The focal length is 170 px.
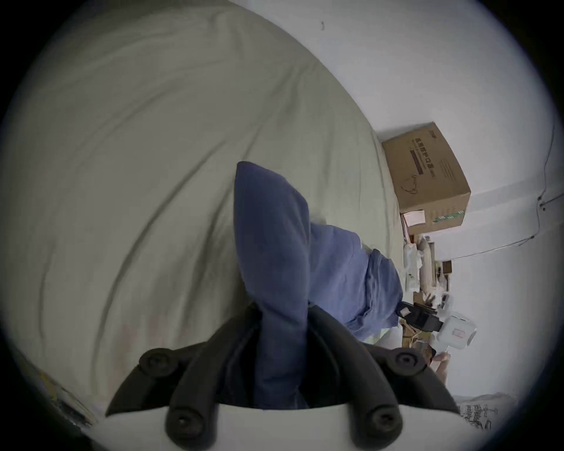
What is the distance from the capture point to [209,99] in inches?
5.03

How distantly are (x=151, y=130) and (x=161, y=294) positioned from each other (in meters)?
0.120

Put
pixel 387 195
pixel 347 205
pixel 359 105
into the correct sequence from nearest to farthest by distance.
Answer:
pixel 347 205 < pixel 387 195 < pixel 359 105

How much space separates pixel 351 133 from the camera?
1.423ft

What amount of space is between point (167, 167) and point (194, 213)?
1.60 inches

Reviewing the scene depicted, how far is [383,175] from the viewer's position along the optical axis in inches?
24.95

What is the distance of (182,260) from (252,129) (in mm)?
147

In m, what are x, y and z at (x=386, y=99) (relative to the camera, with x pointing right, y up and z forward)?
(0.651, 0.794, 0.714)

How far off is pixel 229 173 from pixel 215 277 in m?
0.085

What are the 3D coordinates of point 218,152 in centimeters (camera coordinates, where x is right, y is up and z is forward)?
(-5.5, 6.4, 12.9)

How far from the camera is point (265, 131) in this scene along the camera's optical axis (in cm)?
17.3

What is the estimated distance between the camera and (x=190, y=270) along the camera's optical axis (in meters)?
0.099

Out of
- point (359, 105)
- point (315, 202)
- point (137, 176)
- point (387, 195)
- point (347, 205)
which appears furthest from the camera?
point (359, 105)

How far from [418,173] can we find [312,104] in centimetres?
94.2

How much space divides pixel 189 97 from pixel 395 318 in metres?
0.538

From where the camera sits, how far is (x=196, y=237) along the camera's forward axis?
0.107m

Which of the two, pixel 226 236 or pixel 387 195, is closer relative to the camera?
pixel 226 236

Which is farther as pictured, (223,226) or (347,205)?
(347,205)

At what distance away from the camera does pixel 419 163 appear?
796 mm

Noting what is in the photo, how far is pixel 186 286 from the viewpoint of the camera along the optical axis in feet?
0.312

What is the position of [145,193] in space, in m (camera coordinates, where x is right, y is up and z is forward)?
(-0.091, 0.022, 0.085)

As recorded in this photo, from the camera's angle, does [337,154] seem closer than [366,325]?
No

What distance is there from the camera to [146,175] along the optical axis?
8.6 cm
